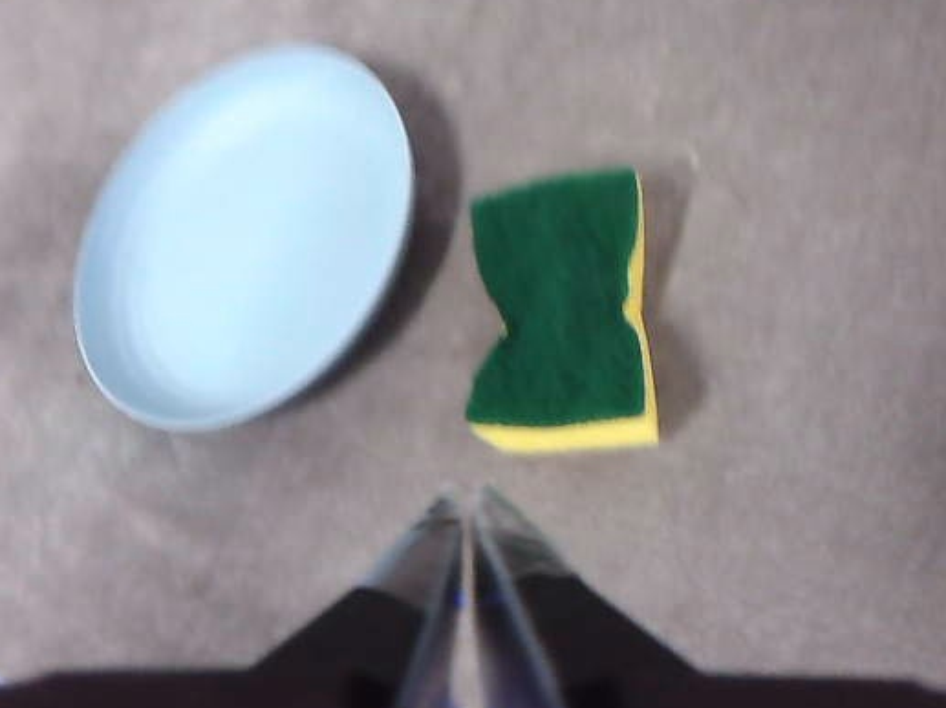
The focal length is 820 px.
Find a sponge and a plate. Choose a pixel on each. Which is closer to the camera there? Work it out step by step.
Sponge: at (566, 377), depth ≈ 28.7 cm
Plate: at (244, 244), depth ≈ 42.3 cm
Compare the depths: 28.7 < 42.3
Closer to the camera: sponge
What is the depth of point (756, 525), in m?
0.280
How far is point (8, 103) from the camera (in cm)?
57.6
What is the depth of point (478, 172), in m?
0.379
